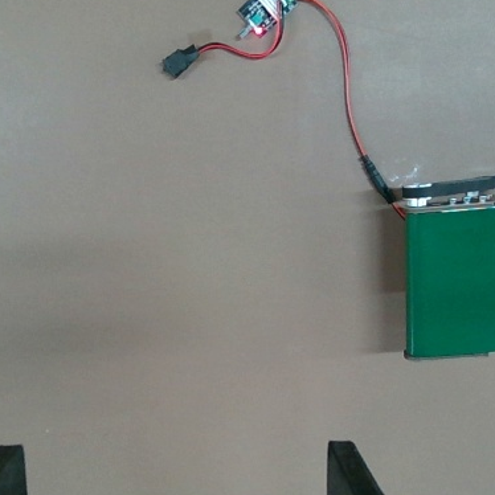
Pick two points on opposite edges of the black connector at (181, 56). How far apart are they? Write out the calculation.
Real size ≈ 3.9 cm
Edge pixels: (166, 72), (193, 45)
Size in pixels = sqrt((193 - 166)^2 + (72 - 45)^2) = 38 px
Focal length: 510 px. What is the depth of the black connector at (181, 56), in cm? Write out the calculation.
Depth = focal length * real size / size in pixels = 510 * 3.9 / 38 = 52.3 cm
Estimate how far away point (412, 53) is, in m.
0.52
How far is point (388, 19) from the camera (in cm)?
51.7
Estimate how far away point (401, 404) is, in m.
0.61
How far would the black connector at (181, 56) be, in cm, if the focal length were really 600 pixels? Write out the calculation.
Depth = focal length * real size / size in pixels = 600 * 3.9 / 38 = 61.6 cm
